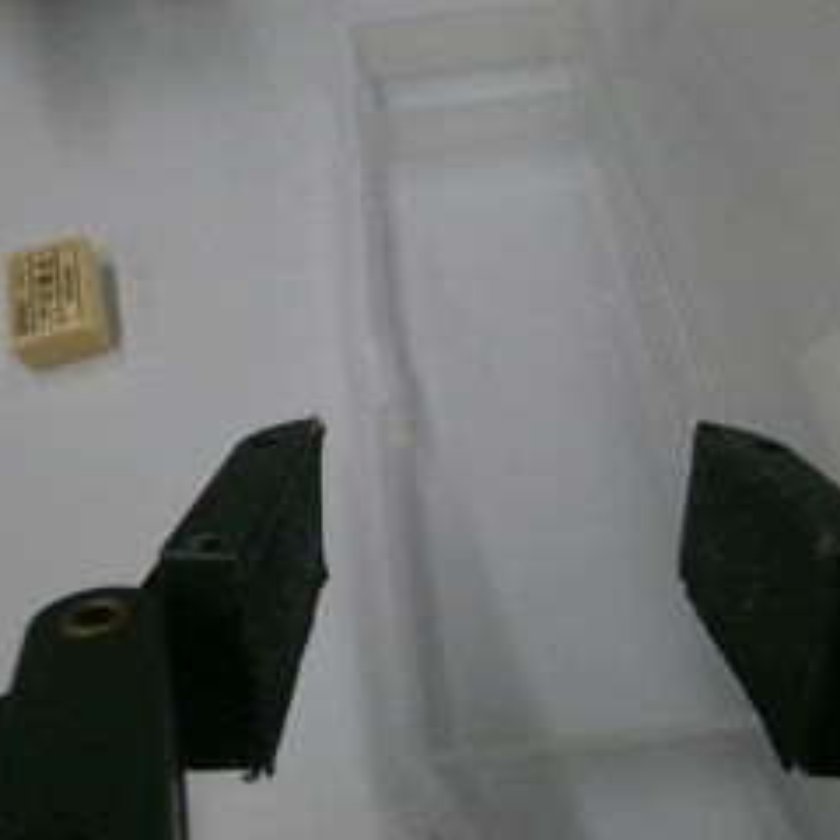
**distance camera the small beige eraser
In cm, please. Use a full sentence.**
Looking through the camera, the small beige eraser is about 19.9 cm away.

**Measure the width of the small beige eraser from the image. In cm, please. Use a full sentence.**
The small beige eraser is approximately 2.4 cm in width.

